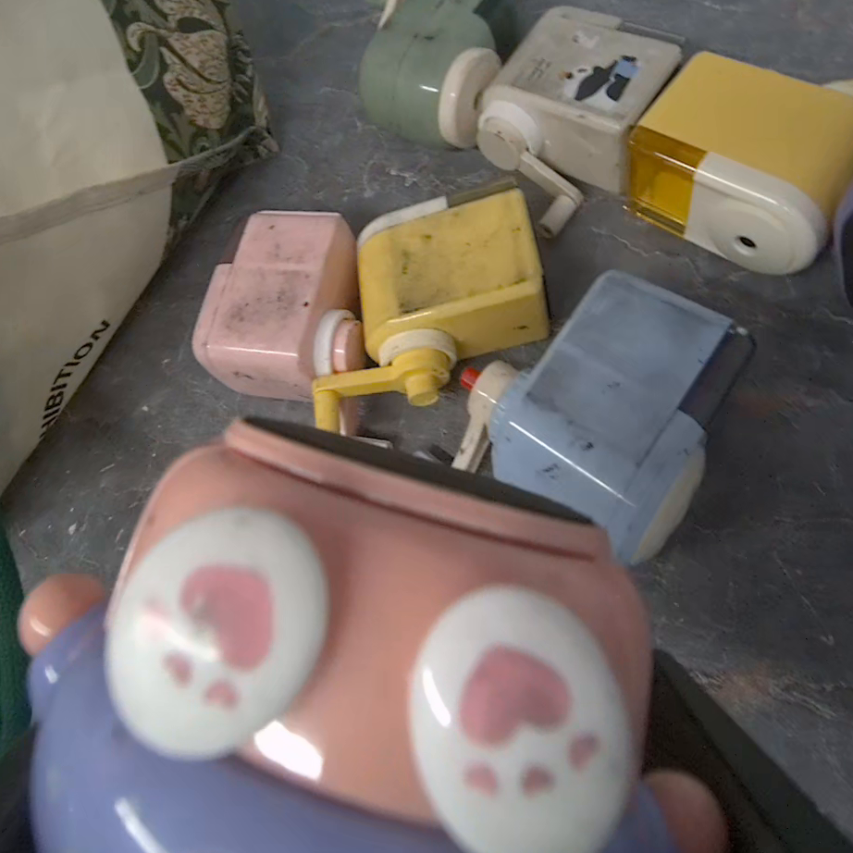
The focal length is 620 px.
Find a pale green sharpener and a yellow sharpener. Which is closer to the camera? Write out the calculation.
Pale green sharpener: pixel (447, 17), depth ≈ 34.2 cm
Yellow sharpener: pixel (447, 256), depth ≈ 28.4 cm
Depths: 28.4 < 34.2
Closer: yellow sharpener
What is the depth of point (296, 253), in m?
0.30
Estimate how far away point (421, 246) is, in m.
0.29
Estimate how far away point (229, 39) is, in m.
0.39
